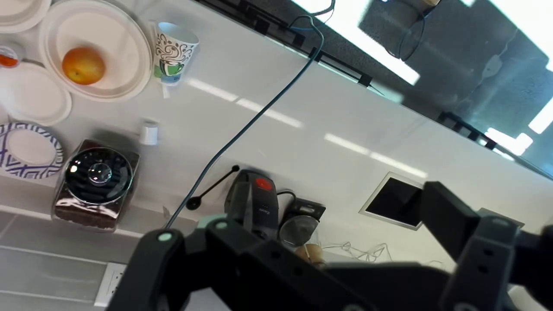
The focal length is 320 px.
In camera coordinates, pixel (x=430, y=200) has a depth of 0.152 metres.
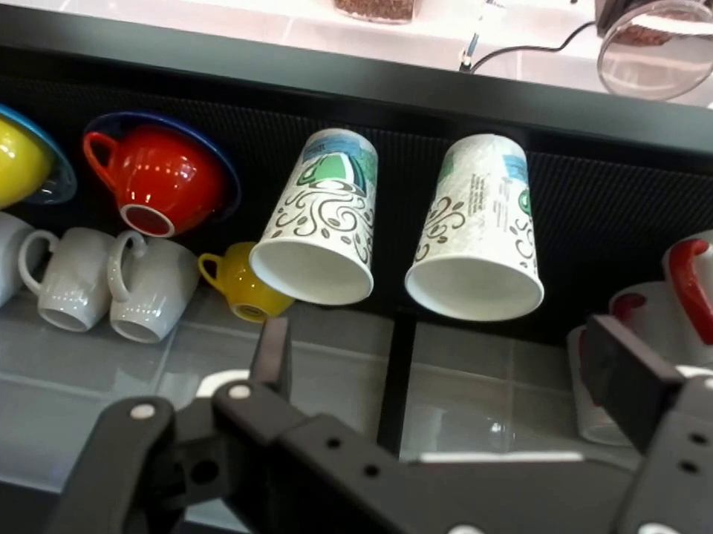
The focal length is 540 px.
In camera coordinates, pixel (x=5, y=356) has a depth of 0.624 metres.
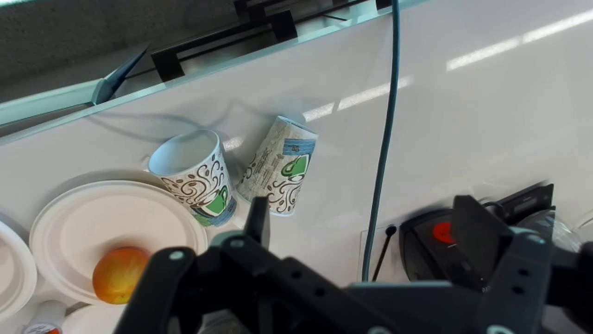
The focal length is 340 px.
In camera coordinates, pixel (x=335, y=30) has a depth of 0.433 metres.
